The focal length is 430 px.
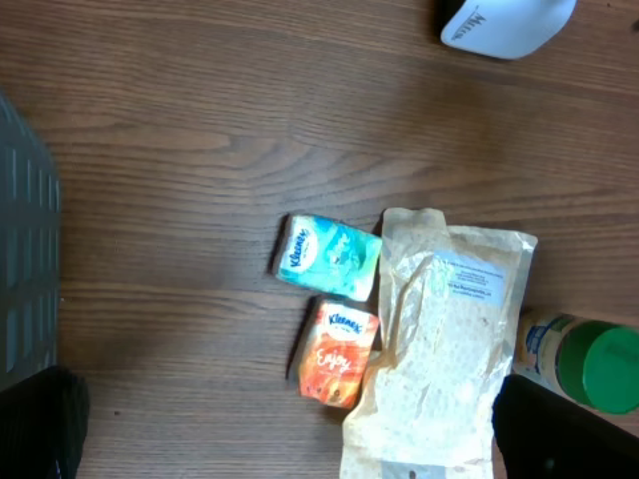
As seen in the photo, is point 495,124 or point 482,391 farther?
point 495,124

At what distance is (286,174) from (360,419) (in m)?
0.199

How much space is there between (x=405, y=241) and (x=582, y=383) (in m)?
0.162

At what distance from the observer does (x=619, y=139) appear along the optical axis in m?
0.441

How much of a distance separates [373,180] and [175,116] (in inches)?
6.64

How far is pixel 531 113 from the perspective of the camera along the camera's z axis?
414 mm

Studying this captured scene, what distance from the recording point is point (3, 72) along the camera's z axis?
293 mm

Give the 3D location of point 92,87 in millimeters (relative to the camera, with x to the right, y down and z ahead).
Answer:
(-169, -114, 309)

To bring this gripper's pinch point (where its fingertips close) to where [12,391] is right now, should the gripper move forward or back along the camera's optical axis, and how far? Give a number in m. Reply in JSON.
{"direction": "back", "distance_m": 0.021}

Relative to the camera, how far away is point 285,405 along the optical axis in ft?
1.149

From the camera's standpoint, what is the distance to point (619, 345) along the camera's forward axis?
333mm

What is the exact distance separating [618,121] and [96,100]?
47.5 centimetres

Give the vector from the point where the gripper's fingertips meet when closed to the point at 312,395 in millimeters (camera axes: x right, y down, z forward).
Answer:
(2, 86, 236)

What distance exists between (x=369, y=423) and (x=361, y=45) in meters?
0.307

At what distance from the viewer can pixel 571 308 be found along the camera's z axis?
426 millimetres

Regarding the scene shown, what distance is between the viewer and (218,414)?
1.101ft

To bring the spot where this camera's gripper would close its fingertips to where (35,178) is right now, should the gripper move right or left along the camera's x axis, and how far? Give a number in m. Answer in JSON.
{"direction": "left", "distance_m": 0.148}

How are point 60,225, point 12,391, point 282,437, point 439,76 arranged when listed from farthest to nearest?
point 439,76
point 282,437
point 60,225
point 12,391

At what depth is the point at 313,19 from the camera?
0.357 m

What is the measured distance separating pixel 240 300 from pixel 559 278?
30.0cm

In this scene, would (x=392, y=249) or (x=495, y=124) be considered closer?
(x=392, y=249)

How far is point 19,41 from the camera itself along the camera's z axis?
29.5 centimetres

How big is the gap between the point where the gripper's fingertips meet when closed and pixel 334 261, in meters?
0.237

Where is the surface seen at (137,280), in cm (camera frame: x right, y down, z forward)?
(-13.8, 3.1, 31.8)

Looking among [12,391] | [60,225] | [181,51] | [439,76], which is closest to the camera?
[12,391]

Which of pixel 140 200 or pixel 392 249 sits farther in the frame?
pixel 392 249

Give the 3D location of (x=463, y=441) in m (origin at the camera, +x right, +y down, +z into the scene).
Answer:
(0.119, 0.168, 0.366)
